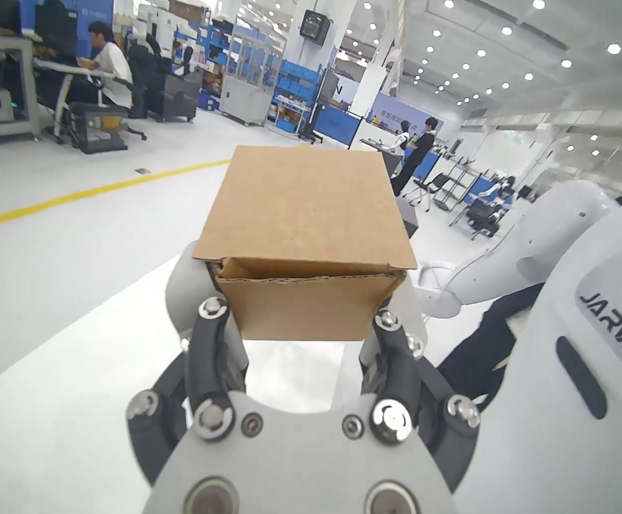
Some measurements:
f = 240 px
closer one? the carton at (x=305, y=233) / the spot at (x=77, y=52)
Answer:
Pretty sure it's the carton at (x=305, y=233).
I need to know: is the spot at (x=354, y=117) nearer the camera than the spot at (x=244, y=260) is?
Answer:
No
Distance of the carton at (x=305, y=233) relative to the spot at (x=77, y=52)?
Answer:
About 3463 mm, straight-line.
